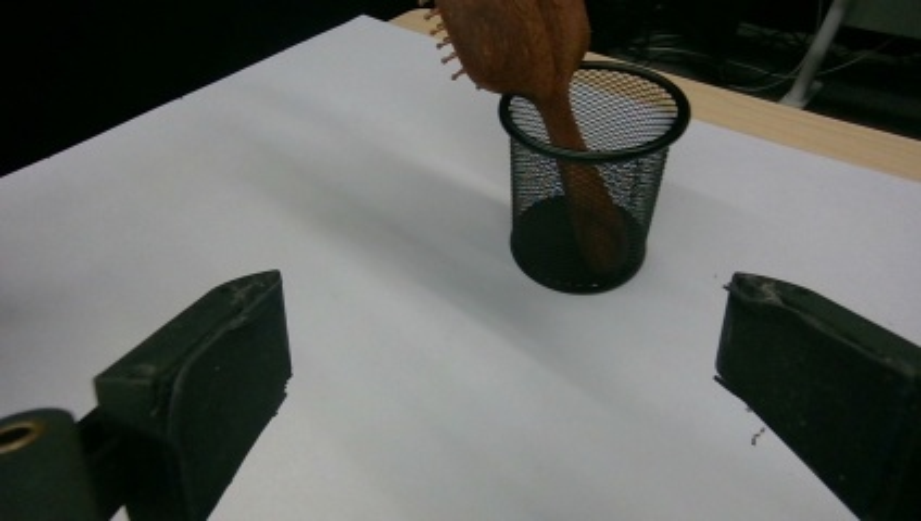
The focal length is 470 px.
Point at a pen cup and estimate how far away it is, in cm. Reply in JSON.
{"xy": [631, 107], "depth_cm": 24.7}
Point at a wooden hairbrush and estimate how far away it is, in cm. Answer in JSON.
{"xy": [515, 37], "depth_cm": 22.0}
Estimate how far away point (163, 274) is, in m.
0.313
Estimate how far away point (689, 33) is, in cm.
167.2
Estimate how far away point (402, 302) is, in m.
0.279
